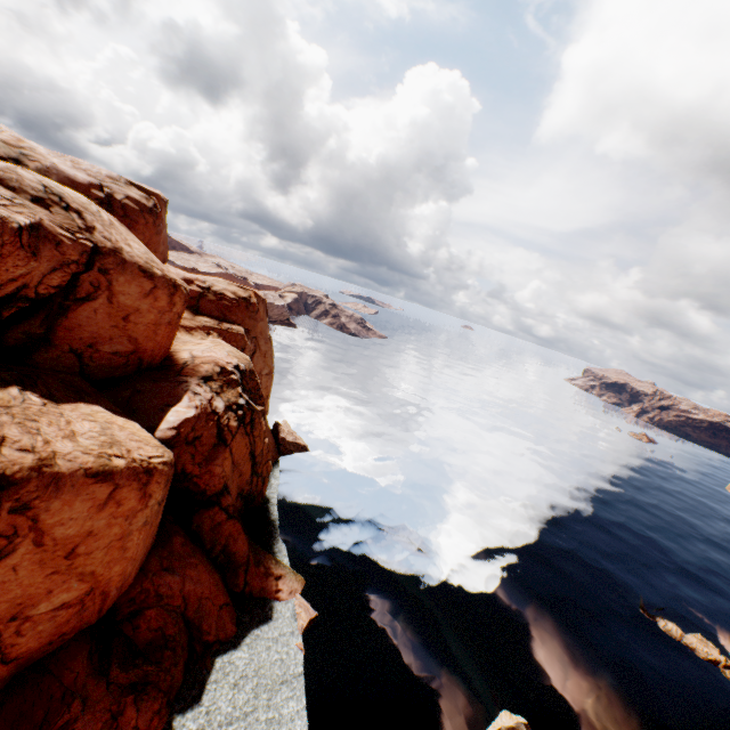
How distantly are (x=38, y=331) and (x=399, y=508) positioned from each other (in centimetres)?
4045

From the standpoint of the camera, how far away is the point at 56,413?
1862 centimetres

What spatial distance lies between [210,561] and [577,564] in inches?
1783

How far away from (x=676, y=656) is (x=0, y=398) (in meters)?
59.9

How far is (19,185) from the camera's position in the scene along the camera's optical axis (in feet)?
72.0

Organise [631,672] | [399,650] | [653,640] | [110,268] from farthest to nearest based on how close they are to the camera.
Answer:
[653,640], [631,672], [399,650], [110,268]

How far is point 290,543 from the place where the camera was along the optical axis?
119 feet

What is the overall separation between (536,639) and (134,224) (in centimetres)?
5246

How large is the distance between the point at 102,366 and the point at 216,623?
64.3 feet

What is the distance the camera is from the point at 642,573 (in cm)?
4972

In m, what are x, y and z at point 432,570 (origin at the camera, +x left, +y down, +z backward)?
(-7.14, 21.65, -38.38)

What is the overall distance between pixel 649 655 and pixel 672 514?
157 feet

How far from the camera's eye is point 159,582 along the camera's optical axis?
72.5 ft

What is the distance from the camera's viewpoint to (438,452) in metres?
67.0

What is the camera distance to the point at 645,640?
3809 centimetres

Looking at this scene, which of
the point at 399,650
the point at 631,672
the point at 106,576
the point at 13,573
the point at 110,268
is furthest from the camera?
the point at 631,672

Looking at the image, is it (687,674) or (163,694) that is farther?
(687,674)

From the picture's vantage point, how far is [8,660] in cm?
1667

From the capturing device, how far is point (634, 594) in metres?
44.7

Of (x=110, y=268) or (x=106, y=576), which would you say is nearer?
(x=106, y=576)

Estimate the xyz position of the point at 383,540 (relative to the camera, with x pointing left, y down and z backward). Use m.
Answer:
(-2.10, 19.50, -40.66)

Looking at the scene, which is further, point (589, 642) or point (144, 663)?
point (589, 642)

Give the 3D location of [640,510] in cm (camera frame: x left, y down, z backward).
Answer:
(-5240, 2767, -6944)
